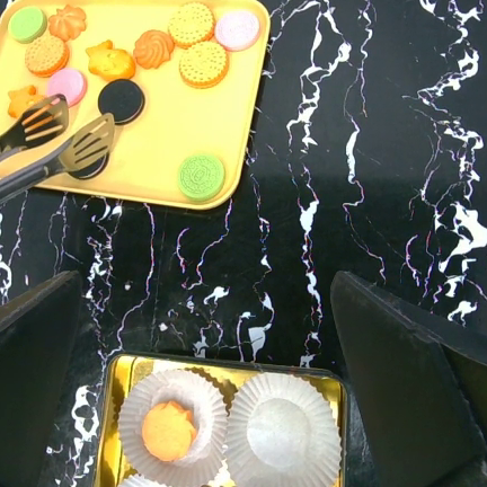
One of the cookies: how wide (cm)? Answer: About 3.9 cm.
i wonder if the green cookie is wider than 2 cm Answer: yep
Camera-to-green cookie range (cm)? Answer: 39.6 cm from the camera.
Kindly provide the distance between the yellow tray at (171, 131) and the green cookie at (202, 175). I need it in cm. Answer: Close to 6.0 cm.
